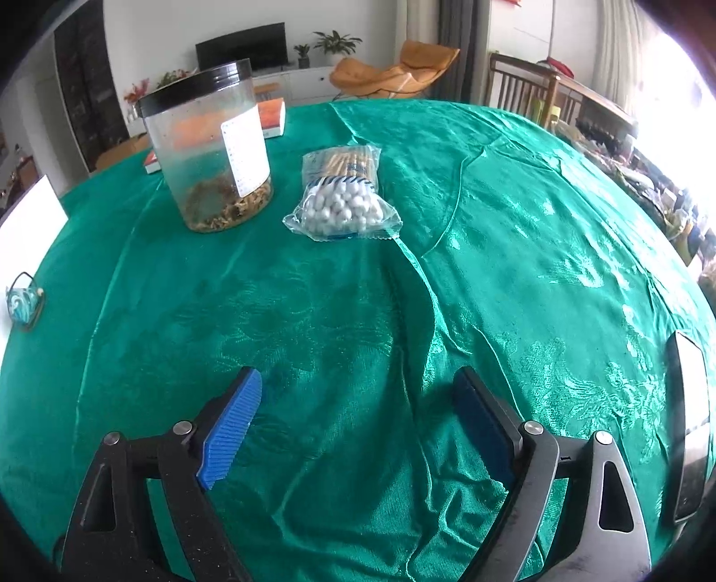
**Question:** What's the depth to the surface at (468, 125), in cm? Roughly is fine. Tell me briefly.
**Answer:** The distance between the lens and the surface at (468, 125) is 34 cm.

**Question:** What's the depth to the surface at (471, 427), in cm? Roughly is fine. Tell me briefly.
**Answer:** The distance between the lens and the surface at (471, 427) is 9 cm.

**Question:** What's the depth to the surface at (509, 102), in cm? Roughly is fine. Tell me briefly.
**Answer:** The distance between the lens and the surface at (509, 102) is 146 cm.

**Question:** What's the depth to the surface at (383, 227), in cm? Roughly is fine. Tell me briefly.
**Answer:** The distance between the lens and the surface at (383, 227) is 16 cm.

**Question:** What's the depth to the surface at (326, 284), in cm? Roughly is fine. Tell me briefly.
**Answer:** The distance between the lens and the surface at (326, 284) is 15 cm.

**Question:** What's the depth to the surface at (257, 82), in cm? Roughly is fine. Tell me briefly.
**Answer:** The distance between the lens and the surface at (257, 82) is 184 cm.

